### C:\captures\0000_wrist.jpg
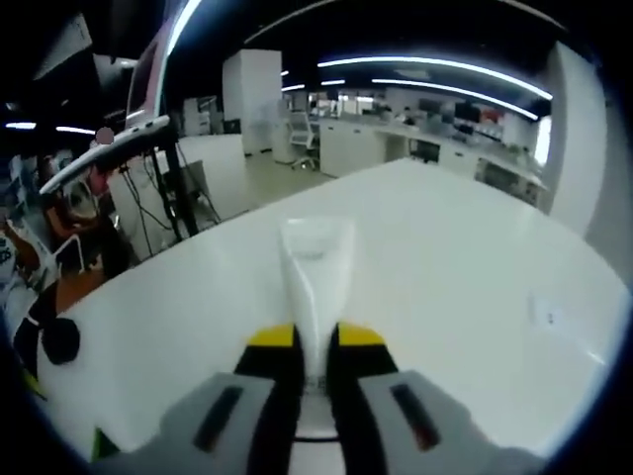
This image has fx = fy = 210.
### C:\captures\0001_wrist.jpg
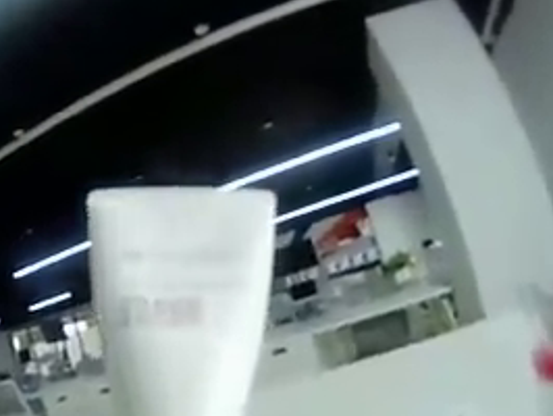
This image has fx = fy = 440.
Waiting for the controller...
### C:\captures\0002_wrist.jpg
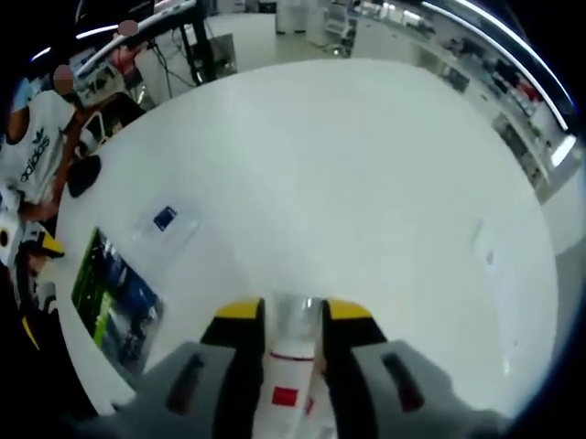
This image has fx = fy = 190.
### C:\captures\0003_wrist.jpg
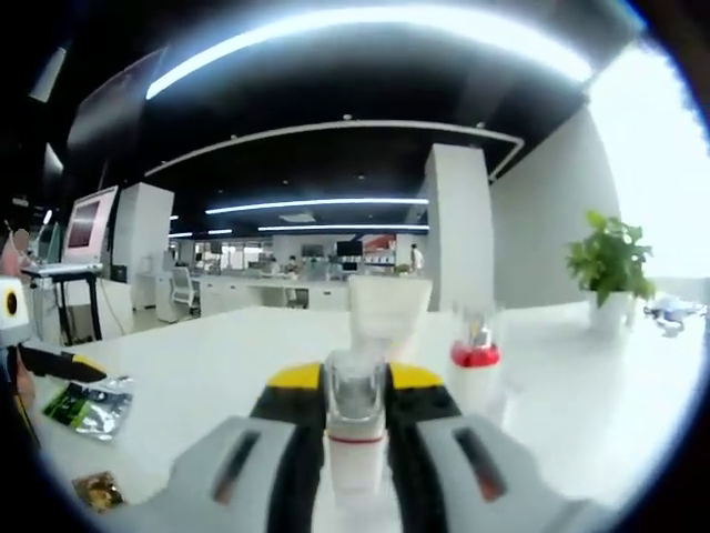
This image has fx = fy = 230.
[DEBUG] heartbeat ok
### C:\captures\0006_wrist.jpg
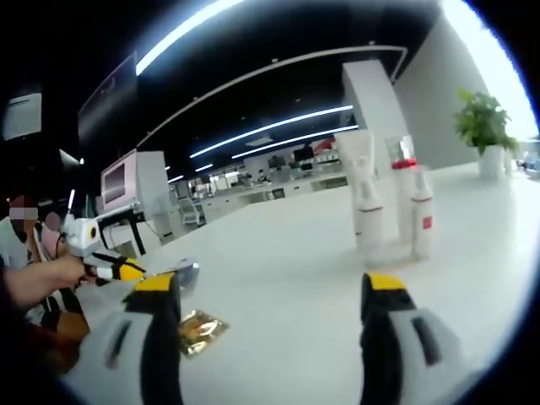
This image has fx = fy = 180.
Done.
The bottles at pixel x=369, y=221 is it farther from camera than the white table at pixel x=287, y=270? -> Nope
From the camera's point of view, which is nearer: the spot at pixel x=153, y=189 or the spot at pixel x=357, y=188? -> The spot at pixel x=357, y=188
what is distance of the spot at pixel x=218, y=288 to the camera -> 23.7 centimetres
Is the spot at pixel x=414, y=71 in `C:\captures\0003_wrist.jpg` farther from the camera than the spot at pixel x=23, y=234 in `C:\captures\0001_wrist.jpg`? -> Nope
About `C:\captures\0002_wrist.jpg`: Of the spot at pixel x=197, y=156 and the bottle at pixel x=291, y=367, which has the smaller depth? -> The bottle at pixel x=291, y=367
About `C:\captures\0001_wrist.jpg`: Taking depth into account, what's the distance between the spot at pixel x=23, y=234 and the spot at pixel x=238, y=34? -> 345.2 centimetres
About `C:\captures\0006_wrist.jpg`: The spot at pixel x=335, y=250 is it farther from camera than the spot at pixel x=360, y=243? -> Yep
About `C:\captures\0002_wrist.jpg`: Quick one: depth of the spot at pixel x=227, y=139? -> 19.7 centimetres
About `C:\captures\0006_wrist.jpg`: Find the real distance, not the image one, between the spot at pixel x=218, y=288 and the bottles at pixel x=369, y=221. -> 23.1 centimetres
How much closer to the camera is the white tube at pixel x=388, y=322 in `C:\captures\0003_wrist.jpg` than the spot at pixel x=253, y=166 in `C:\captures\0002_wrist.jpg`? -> 2.4 centimetres
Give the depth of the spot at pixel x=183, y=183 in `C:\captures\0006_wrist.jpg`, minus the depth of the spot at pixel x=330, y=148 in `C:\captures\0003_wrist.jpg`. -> 187.3 centimetres
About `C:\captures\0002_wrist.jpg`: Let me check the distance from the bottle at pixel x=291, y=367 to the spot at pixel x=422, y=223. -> 17.3 centimetres
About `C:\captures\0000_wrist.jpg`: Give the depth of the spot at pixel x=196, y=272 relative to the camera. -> 21.2 centimetres
